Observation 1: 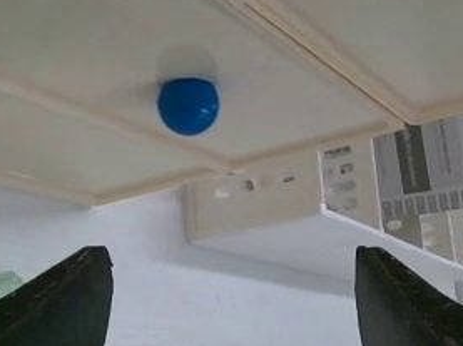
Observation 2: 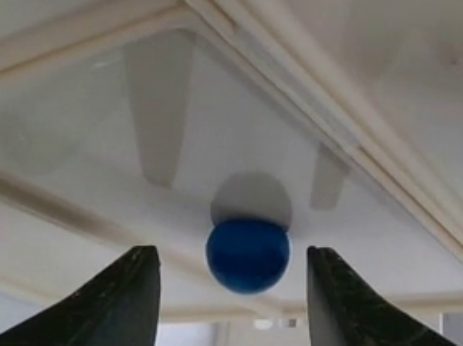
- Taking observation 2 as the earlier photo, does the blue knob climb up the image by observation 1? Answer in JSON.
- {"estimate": "yes"}
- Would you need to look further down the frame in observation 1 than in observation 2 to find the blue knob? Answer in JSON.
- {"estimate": "no"}
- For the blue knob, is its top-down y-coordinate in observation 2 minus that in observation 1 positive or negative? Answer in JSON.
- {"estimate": "positive"}
